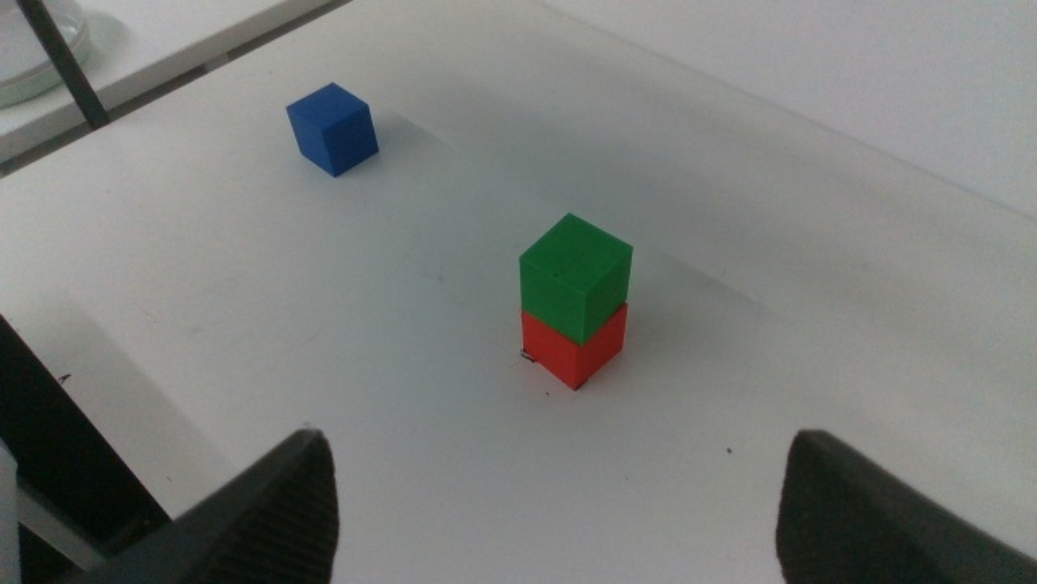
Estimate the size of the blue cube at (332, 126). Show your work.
Actual size ≈ 6.9 cm
Endpoints: (314, 92), (354, 166)
Apparent size = √((354 − 314)² + (166 − 92)²) = 84 px
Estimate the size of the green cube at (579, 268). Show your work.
Actual size ≈ 6.6 cm
Endpoints: (545, 322), (603, 231)
Apparent size = √((603 − 545)² + (322 − 231)²) = 108 px
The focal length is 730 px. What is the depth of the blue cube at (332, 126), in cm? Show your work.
Distance = focal length × actual size / apparent size = 730 × 6.9 / 84 = 60.0 cm
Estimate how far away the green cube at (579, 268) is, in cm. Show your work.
Distance = focal length × actual size / apparent size = 730 × 6.6 / 108 = 44.6 cm
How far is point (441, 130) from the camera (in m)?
0.666
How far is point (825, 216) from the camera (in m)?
0.587
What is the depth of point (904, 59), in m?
0.567
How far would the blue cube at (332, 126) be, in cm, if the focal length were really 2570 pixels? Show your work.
Distance = focal length × actual size / apparent size = 2570 × 6.9 / 84 = 211.1 cm
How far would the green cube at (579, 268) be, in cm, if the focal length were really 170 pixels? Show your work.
Distance = focal length × actual size / apparent size = 170 × 6.6 / 108 = 10.4 cm
